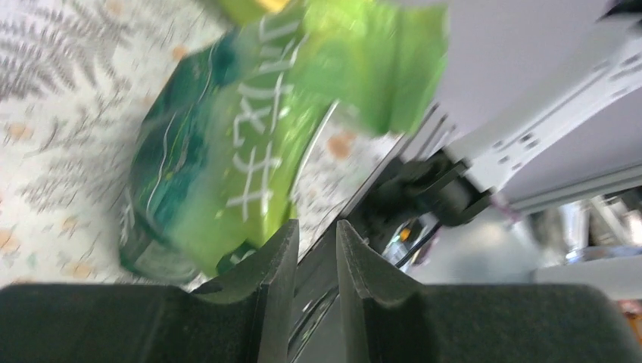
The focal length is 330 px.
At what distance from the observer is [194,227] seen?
17.8 centimetres

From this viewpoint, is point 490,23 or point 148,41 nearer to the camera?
point 148,41

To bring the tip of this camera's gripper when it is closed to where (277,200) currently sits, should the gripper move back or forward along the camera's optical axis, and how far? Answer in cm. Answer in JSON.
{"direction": "forward", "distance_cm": 3.3}

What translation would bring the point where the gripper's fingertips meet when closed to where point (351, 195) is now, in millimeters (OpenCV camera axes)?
(43, -4, 316)

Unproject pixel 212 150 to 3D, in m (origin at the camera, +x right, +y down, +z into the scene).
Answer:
(-0.071, -0.022, 0.208)

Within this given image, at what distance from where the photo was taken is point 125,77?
13.55 inches

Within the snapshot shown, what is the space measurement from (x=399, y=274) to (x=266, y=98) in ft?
0.480

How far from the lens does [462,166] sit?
34.8 centimetres

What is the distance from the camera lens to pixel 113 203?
0.298 m

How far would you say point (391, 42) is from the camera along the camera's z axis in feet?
0.825

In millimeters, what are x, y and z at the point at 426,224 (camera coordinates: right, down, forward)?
(168, 65, 527)

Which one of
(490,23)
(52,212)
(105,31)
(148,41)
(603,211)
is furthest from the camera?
(603,211)

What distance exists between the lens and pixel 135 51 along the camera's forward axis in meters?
0.361

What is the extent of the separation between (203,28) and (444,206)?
0.378 m

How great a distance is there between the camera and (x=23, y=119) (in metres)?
0.282

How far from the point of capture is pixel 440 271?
51.2cm

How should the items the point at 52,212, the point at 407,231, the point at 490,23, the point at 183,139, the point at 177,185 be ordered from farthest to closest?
the point at 490,23
the point at 407,231
the point at 52,212
the point at 183,139
the point at 177,185

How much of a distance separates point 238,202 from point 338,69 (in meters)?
0.110

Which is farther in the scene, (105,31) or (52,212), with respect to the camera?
(105,31)

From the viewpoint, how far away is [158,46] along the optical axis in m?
0.379

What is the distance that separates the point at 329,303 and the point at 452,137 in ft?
1.513

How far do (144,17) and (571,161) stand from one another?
737 mm

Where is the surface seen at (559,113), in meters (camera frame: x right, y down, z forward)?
(0.225, -0.068, 0.306)

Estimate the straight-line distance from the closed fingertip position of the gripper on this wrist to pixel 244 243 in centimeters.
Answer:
4.5

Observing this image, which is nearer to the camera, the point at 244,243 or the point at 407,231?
the point at 244,243

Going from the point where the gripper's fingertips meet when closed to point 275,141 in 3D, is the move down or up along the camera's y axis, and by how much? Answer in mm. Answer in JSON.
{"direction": "up", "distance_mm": 43}

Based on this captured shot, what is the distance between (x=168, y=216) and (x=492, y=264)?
0.593 metres
